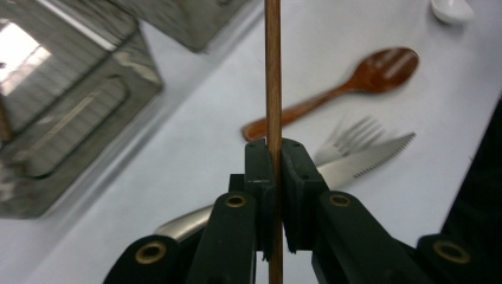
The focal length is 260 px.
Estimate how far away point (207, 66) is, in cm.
24.3
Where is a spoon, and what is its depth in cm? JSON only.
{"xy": [454, 12], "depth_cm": 26.9}
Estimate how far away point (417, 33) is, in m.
0.272
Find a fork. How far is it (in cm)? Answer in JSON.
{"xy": [360, 136], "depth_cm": 23.1}
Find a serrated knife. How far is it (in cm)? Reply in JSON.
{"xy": [343, 169], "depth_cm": 20.6}
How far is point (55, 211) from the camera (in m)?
0.195
